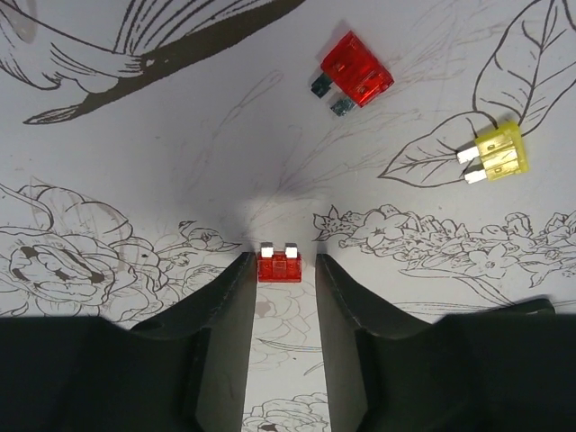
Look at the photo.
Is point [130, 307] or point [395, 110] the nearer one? point [395, 110]
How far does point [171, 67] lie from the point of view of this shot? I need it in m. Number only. 0.101
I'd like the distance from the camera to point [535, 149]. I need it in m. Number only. 0.116
